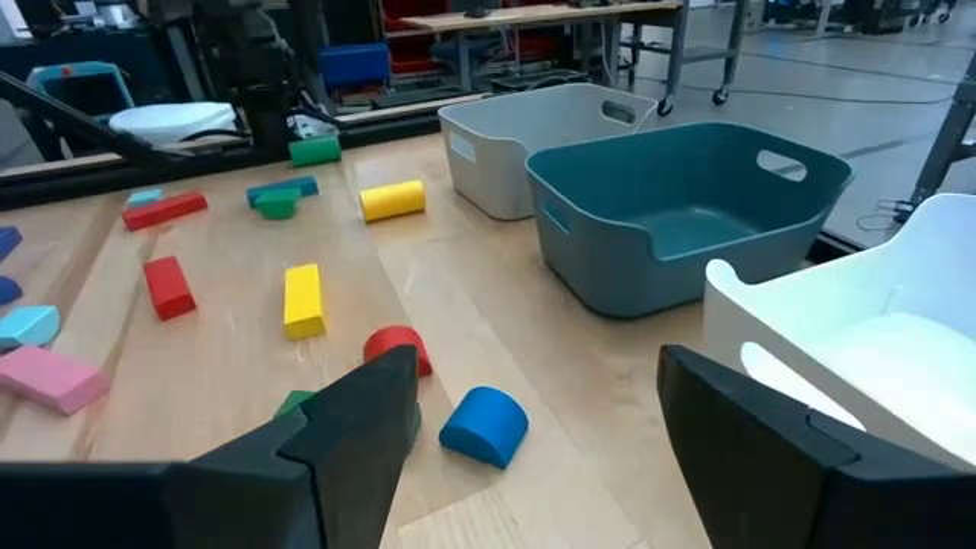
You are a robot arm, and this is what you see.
If the image is turned a quarter turn counterclockwise, does the long pink block at column 46, row 375 end up lower or higher than the blue half-round block at column 482, row 432? lower
To pan the camera from the long pink block at column 46, row 375 toward the blue half-round block at column 482, row 432, which way should it not turn, right or left? left
